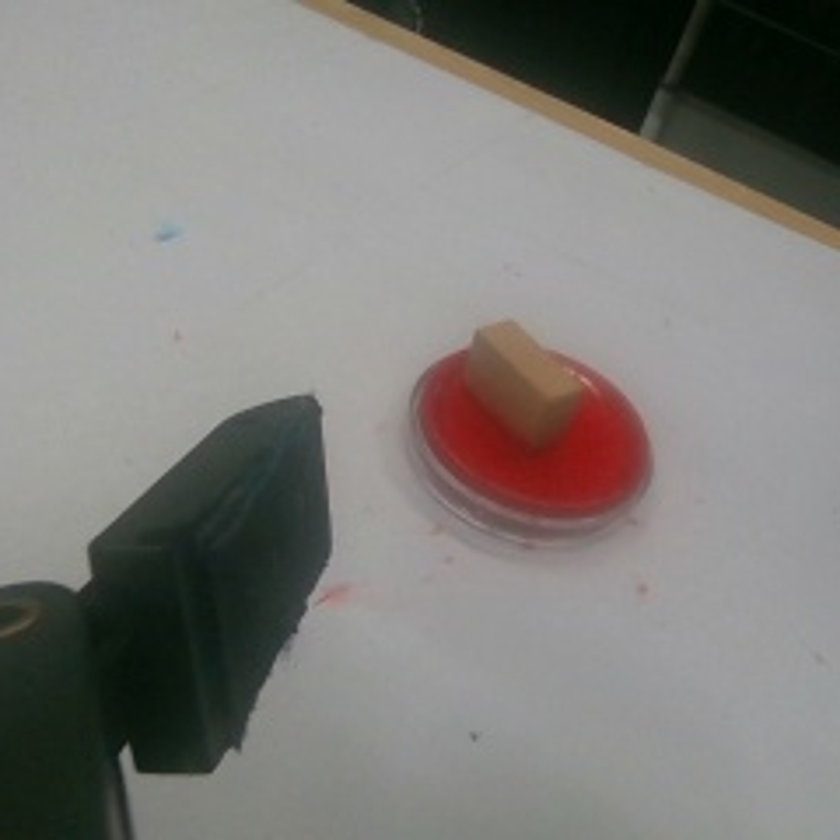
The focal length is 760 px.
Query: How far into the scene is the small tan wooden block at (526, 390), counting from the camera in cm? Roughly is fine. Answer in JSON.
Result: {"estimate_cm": 22}
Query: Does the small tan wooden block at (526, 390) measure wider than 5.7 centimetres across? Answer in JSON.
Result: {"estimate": false}
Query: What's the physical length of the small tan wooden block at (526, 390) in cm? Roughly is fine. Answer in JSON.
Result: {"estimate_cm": 4}
